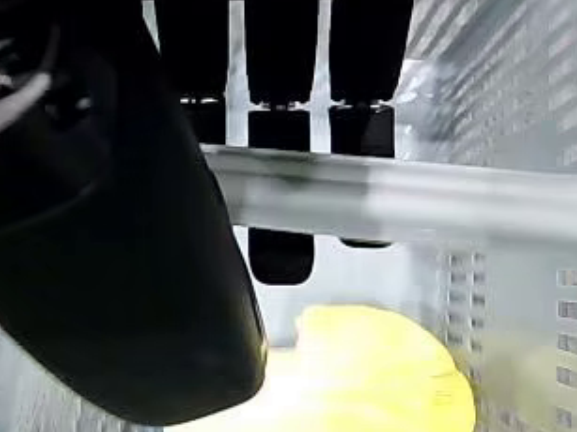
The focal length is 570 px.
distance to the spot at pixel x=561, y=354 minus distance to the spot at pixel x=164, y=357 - 17 cm
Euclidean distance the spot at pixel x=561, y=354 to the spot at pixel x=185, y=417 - 21 cm
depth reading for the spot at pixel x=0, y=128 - 5 cm
